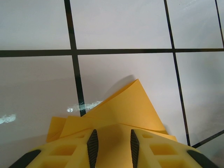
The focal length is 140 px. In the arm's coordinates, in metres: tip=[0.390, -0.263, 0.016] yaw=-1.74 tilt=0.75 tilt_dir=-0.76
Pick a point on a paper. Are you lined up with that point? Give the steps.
Paper: at (129, 105)
Spot straight below the gripper: (111, 134)
Error right in the image ≈ 0.016 m
Error up in the image ≈ 0.019 m
Image right, in the arm's axes = (cos(yaw), sin(yaw)) = (cos(-1.74), sin(-1.74)) = (-0.168, -0.986)
Image up, in the arm's axes = (-sin(yaw), cos(yaw)) = (0.986, -0.168)
Move = error right × image right + error up × image up = 0.016 × (-0.168, -0.986) + 0.019 × (0.986, -0.168) = (0.016, -0.019) m
New position = tip + move = (0.390, -0.263) + (0.016, -0.019) = (0.406, -0.282) m
Distance to move = √(0.016² + (-0.019)²) = 0.025 m
Lined up (within 0.02 m)? 0.025 ≥ 0.02, so no
